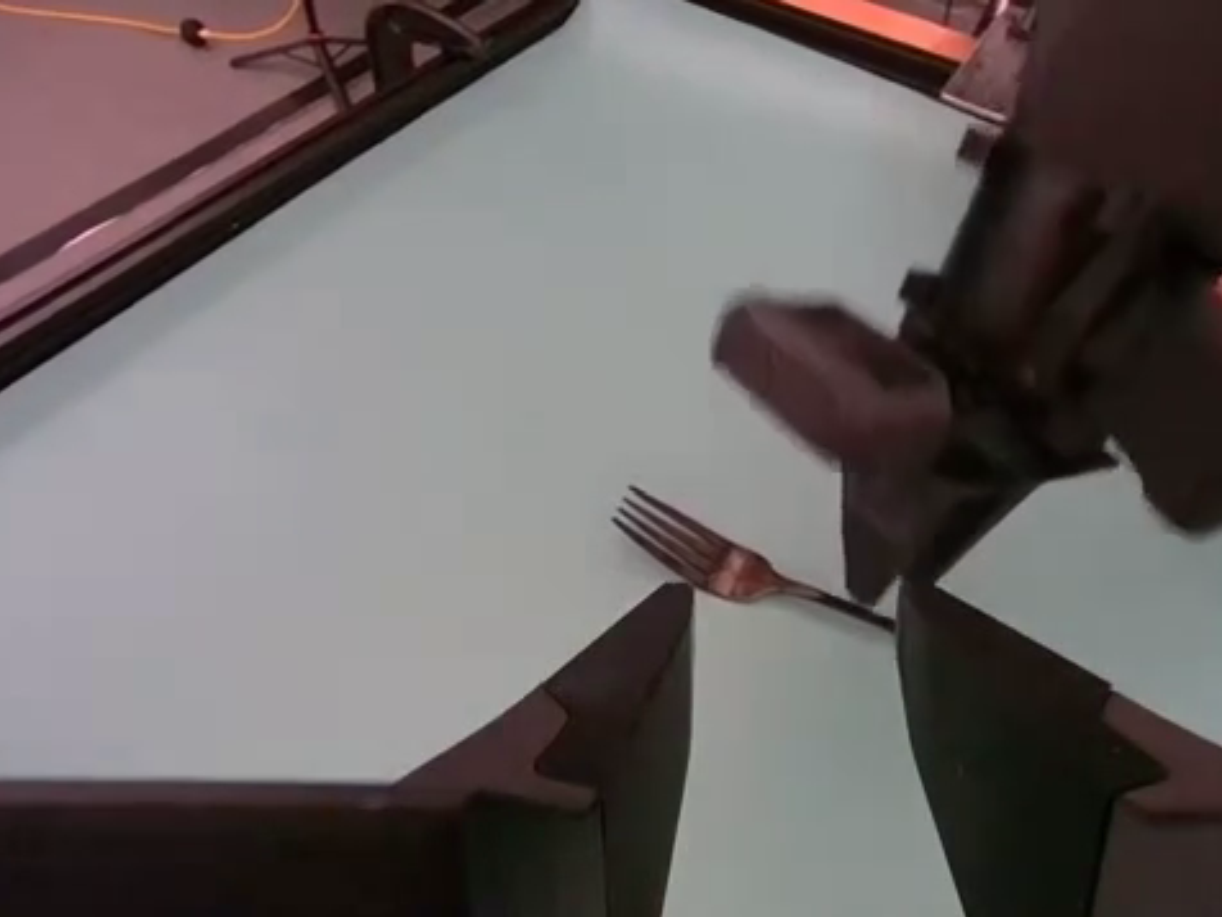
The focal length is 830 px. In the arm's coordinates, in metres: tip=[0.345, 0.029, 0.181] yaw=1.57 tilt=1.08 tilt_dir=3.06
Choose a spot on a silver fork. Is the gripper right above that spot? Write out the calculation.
Silver fork: pixel (722, 566)
Where the gripper would land: below the picture
Gap right in the picture ≈ 0.020 m
Gap up in the picture ≈ 0.135 m
Picture right, in the arm's axes = (cos(yaw), sin(yaw)) = (cos(1.57), sin(1.57)) = (0.001, 1.000)
Picture up, in the arm's axes = (-sin(yaw), cos(yaw)) = (-1.000, 0.001)
Move = gap right × picture right + gap up × picture up = 0.020 × (0.001, 1.000) + 0.135 × (-1.000, 0.001) = (-0.135, 0.020) m
New position = tip + move = (0.345, 0.029) + (-0.135, 0.020) = (0.210, 0.049) m
Distance to move = √((-0.135)² + 0.020²) = 0.136 m
Lined up (within 0.02 m)? 0.136 ≥ 0.02, so no
